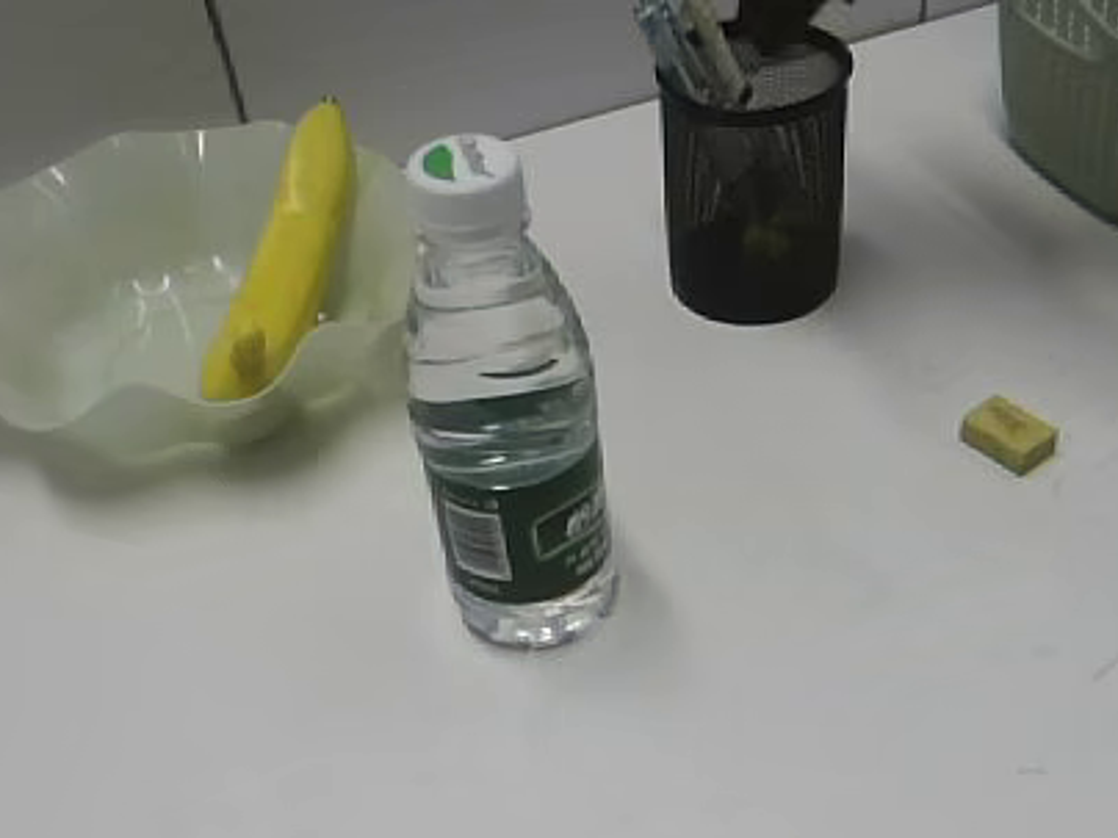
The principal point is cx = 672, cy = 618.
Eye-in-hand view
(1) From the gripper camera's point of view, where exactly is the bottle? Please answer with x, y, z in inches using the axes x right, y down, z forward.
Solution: (-2.0, -2.4, 15.7)
